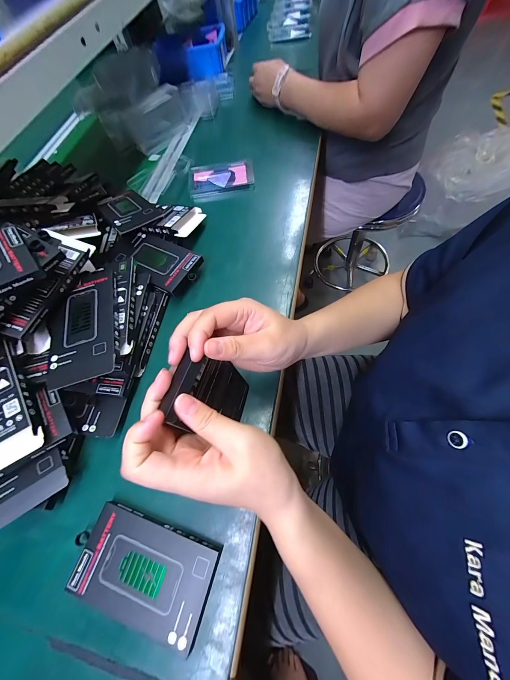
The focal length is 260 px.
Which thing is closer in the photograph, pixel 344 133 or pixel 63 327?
pixel 63 327

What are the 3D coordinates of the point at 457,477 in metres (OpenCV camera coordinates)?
(0.140, 0.095, 0.177)

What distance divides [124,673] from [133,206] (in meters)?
0.58

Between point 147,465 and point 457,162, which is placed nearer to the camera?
point 147,465

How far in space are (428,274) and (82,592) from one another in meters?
0.47

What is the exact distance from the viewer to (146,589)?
0.24 m

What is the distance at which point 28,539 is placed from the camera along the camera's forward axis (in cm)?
28.2

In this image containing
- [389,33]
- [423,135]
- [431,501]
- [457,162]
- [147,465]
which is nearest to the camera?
[147,465]

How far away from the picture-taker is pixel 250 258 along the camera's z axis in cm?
41.2

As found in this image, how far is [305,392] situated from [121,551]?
1.055 ft

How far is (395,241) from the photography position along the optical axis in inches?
49.43

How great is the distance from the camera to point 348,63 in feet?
1.51

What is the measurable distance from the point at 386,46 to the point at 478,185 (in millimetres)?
903

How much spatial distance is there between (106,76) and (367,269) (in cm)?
100.8

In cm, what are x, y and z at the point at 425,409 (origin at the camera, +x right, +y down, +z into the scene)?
(13.7, 5.5, 20.5)

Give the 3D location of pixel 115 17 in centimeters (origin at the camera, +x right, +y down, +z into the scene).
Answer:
(-39.8, -91.9, 72.9)

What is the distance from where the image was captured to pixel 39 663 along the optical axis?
236 mm

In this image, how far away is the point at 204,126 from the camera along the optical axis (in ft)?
2.07

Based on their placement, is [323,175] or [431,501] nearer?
[431,501]

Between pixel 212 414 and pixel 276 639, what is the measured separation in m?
0.46

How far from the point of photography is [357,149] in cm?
57.1

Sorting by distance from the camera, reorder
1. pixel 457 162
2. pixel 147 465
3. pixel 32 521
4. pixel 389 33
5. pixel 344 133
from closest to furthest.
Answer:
pixel 147 465
pixel 32 521
pixel 389 33
pixel 344 133
pixel 457 162

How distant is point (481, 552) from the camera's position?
0.514 feet
